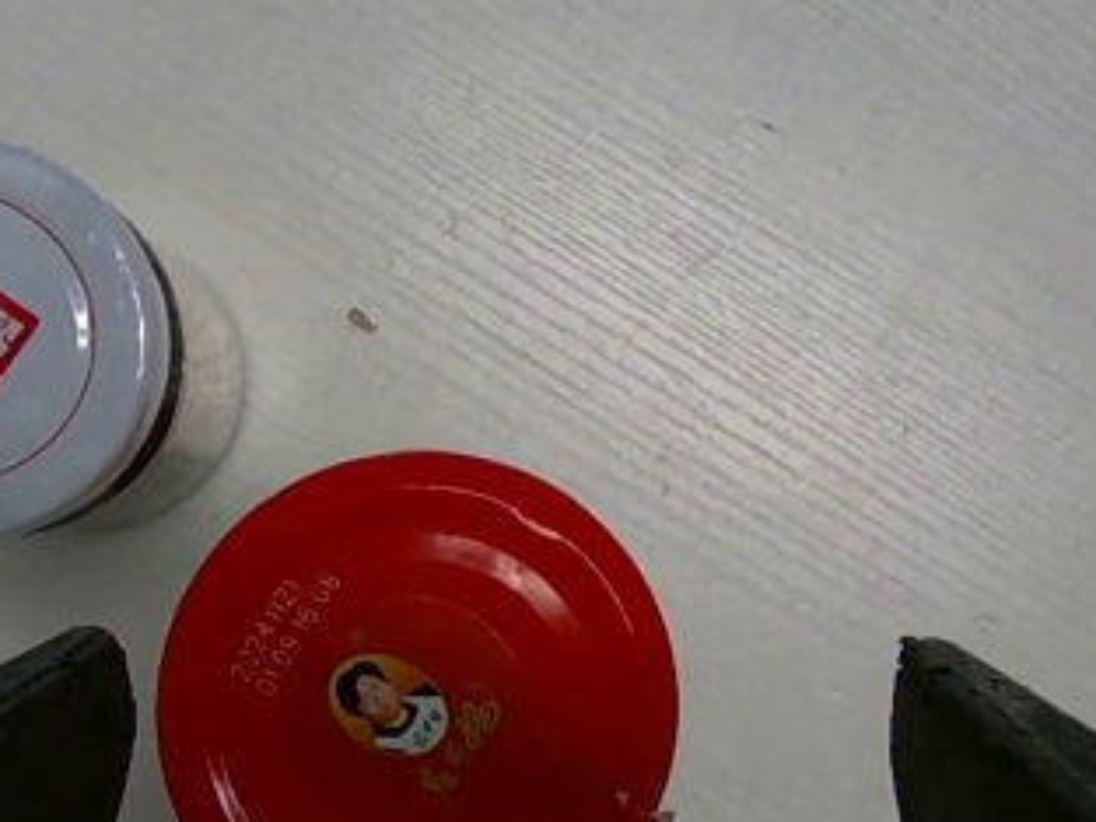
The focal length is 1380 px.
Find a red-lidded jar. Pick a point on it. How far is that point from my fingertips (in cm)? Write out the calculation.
Where the fingertips would meet: at (505, 664), depth ≈ 14.9 cm
Red-lidded jar: at (421, 662), depth ≈ 16.8 cm
Ahead = object depth - fingertip depth = 16.8 - 14.9 = 1.9 cm
Right of the fingertips ≈ -1.1 cm
Down from the fingertips ≈ 0.2 cm
Total distance = √(ahead² + right² + down²) = √(1.9² + (-1.1)² + 0.2²) = 2.2 cm
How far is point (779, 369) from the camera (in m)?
0.31
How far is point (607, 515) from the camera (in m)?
0.31
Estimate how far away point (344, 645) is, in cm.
16.8
